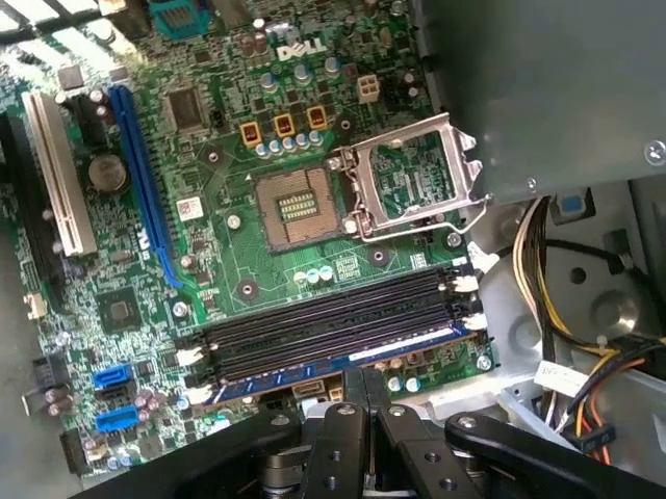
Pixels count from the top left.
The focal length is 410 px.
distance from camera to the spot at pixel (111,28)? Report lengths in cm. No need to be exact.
22 cm
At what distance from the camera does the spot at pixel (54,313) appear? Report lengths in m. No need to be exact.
0.23 m
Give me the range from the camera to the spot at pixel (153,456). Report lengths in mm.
229 mm
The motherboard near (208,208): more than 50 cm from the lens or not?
no
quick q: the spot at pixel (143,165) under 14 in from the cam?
yes
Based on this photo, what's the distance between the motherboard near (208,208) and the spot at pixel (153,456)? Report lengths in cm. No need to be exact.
14 cm
